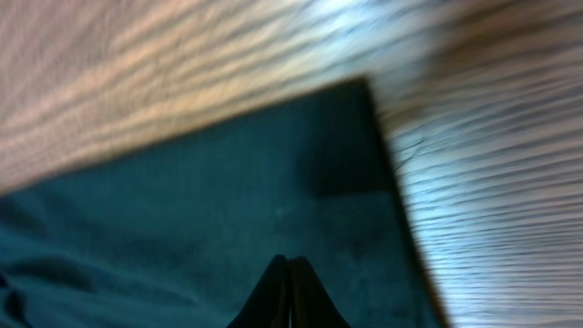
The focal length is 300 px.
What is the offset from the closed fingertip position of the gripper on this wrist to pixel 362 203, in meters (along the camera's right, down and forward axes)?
(0.030, -0.018, 0.026)

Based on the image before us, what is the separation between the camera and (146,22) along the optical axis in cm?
11.8

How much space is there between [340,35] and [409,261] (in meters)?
0.097

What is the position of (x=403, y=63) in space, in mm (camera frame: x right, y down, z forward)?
(36, -31, 92)

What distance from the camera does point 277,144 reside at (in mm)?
122

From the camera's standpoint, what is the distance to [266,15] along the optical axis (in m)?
0.100

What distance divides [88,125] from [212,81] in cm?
9.1

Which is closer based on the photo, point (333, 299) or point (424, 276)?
point (424, 276)

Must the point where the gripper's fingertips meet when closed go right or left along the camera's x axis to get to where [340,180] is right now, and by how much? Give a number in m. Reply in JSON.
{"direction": "right", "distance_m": 0.021}

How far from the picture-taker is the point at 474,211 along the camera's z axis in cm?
10.6

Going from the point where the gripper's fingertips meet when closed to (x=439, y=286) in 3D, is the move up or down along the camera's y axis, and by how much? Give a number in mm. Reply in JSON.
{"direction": "down", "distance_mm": 19}

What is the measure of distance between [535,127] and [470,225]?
4.1 centimetres

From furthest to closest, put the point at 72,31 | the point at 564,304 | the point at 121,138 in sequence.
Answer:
the point at 121,138 > the point at 72,31 > the point at 564,304

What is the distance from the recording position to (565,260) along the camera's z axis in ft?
0.336

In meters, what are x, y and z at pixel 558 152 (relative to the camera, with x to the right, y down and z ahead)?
(0.081, -0.003, 0.088)

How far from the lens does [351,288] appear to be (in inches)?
5.81

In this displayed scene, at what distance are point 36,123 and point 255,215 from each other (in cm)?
15.1

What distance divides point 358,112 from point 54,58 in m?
0.153

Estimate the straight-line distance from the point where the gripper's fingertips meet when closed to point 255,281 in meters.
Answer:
0.088

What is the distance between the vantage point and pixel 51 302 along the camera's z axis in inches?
12.18

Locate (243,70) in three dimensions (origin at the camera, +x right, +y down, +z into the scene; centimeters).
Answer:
(-1.7, -3.5, 11.2)

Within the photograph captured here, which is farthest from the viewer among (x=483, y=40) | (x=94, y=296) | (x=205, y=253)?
(x=94, y=296)

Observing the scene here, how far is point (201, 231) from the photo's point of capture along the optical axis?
0.170 meters

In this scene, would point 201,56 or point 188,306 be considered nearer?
point 201,56

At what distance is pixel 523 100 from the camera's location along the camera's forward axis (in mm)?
85

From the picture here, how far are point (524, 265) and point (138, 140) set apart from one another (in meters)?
0.179

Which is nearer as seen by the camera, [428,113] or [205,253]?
[428,113]
